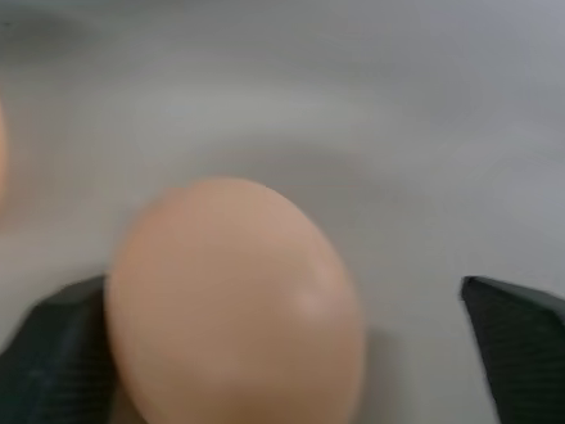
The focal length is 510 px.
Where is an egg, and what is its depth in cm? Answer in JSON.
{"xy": [235, 314], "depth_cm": 7.8}
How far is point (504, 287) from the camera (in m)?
0.088
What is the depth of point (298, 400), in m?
0.077
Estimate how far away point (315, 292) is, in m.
0.084
